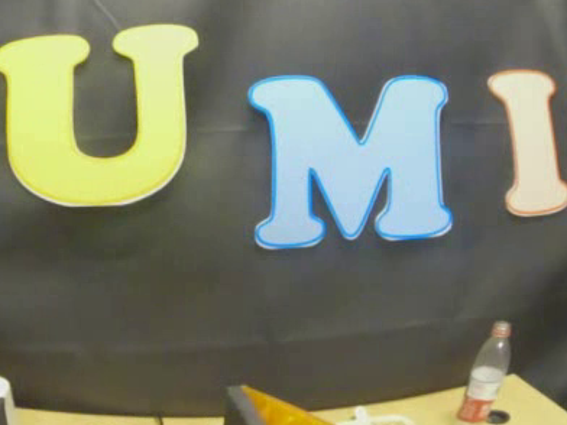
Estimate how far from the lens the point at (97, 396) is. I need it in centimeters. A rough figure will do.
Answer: 75 centimeters
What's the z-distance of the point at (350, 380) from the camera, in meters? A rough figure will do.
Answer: 0.84 meters
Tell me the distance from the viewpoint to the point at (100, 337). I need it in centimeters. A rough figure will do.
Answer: 73 centimeters
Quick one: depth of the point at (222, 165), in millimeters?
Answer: 730 millimeters
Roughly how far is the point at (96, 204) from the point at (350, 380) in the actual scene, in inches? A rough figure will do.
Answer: 24 inches
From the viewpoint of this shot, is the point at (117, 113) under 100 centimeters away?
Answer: yes
